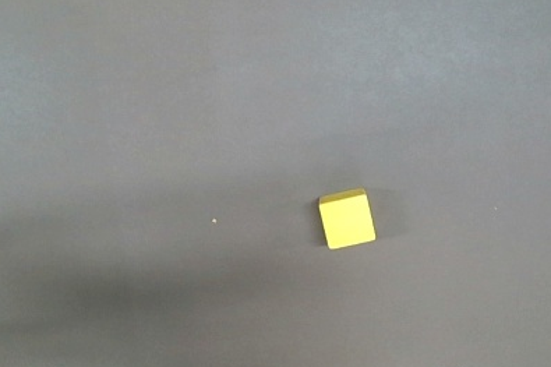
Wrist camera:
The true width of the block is 2.0 inches.
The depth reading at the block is 21.9 inches.
